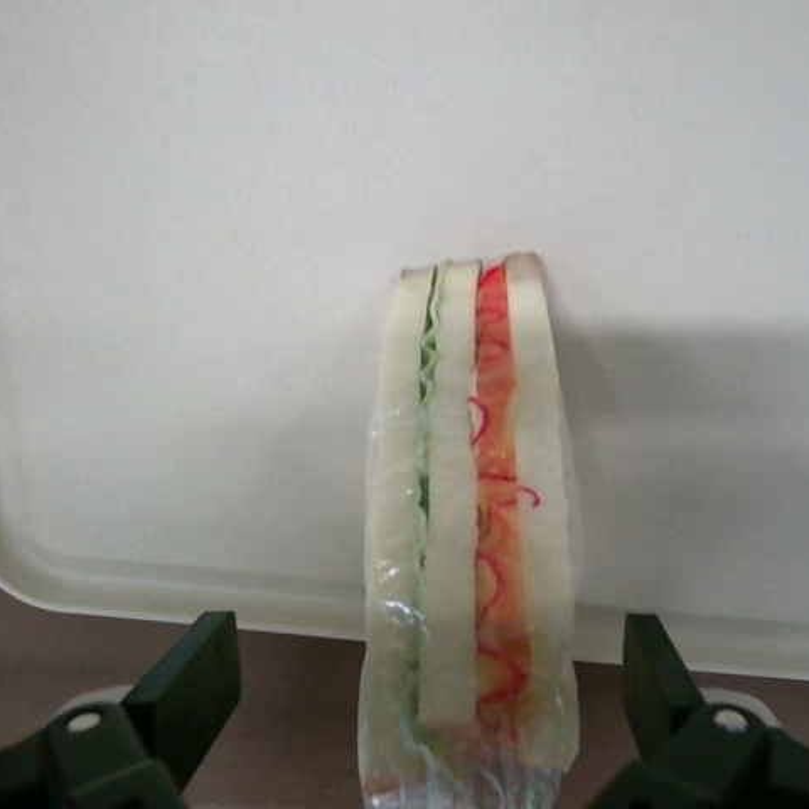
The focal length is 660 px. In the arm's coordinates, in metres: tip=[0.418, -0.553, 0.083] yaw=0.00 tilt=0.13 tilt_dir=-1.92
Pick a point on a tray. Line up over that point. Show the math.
Tray: at (762, 194)
Where the gripper would land: (436, 622)
Gap right in the picture ~ 0.098 m
Gap up in the picture ~ 0.104 m
Picture right, in the arm's axes = (cos(yaw), sin(yaw)) = (cos(0.00), sin(0.00)) = (1.000, 0.000)
Picture up, in the arm's axes = (-sin(yaw), cos(yaw)) = (0.000, 1.000)
Move = gap right * picture right + gap up * picture up = 0.098 * (1.000, 0.000) + 0.104 * (0.000, 1.000) = (0.098, 0.104) m
Target = tip + move = (0.418, -0.553) + (0.098, 0.104) = (0.516, -0.449) m
Length of the move = sqrt(0.098**2 + 0.104**2) = 0.143 m
Lined up to begin with (within 0.02 m)? 0.143 >= 0.02, so no
